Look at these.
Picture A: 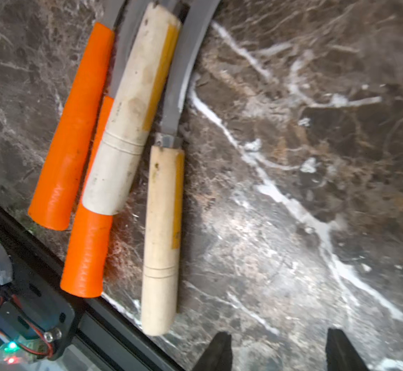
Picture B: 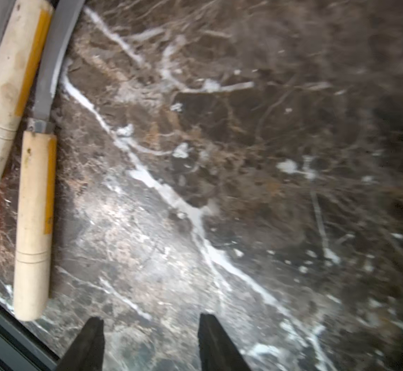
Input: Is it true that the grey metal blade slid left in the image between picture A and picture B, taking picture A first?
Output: Yes
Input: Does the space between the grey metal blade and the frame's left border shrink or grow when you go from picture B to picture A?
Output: Grow
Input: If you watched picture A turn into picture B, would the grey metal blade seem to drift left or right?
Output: Left
